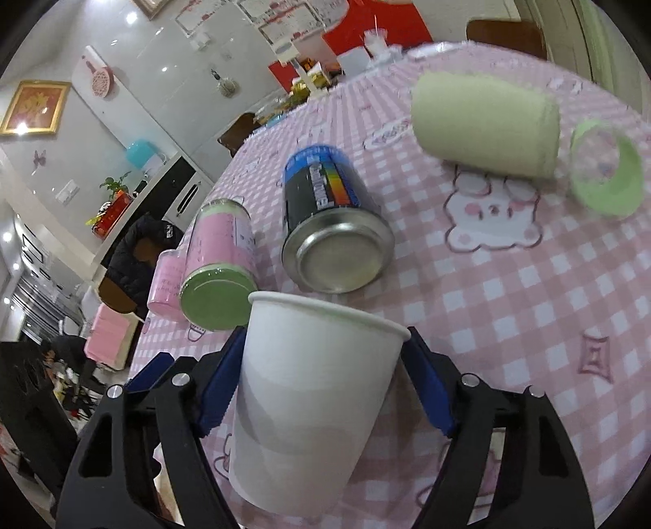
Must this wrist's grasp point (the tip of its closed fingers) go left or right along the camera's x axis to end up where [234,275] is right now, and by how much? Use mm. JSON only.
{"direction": "left", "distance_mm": 65}

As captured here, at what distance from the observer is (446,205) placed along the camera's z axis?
0.168m

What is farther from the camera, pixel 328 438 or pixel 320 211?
pixel 320 211

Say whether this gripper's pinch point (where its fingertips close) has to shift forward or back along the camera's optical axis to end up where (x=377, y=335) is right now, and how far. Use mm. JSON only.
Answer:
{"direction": "back", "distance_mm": 45}

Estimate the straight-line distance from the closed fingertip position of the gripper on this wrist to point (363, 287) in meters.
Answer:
0.050

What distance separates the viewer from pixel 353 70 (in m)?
0.660

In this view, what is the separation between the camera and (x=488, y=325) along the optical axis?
108 millimetres

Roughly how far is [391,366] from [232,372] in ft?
0.203

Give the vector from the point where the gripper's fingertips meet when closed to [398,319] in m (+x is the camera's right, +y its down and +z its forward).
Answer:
(0.042, -0.006, 0.011)

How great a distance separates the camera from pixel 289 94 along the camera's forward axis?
0.769 metres

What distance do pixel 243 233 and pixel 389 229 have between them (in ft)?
0.459

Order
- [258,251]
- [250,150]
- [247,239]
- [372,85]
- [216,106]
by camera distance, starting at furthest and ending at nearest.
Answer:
1. [216,106]
2. [250,150]
3. [372,85]
4. [258,251]
5. [247,239]

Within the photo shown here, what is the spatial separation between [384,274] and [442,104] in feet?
0.418

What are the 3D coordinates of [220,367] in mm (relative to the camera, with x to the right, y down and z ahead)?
(-37, 36, 80)

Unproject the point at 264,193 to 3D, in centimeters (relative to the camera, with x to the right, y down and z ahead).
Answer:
(-9.0, -10.8, 35.9)

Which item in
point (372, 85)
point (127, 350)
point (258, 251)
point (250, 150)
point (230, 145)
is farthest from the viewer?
point (127, 350)

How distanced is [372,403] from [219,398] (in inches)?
2.20

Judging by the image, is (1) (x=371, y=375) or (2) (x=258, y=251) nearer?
(1) (x=371, y=375)

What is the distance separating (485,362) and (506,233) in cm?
8.3

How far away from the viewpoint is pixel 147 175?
3.885 feet

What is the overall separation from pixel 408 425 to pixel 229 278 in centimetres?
14.7

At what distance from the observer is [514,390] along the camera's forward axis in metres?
0.082

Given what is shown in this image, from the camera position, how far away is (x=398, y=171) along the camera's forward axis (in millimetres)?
222

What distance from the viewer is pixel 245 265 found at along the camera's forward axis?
0.596 feet

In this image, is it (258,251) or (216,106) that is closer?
(258,251)

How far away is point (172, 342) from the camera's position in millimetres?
261

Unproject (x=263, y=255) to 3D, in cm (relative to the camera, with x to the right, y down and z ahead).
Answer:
(-6.4, -1.1, 25.7)
